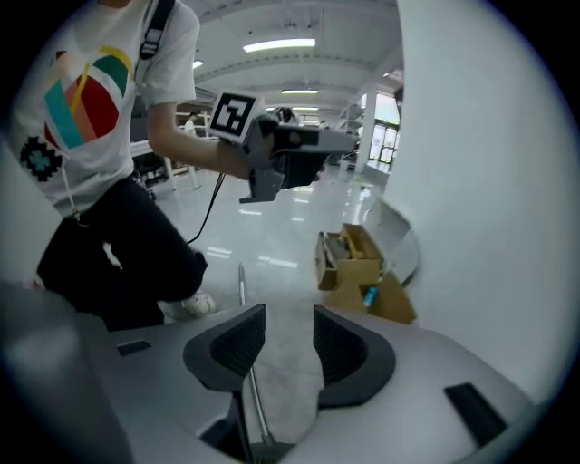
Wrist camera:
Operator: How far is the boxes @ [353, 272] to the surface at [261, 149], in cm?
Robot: 48.5 centimetres
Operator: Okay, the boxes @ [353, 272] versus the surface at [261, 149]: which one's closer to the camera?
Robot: the surface at [261, 149]
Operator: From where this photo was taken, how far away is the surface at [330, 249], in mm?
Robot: 583 millimetres
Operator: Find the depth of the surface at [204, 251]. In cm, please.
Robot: 77.5 centimetres
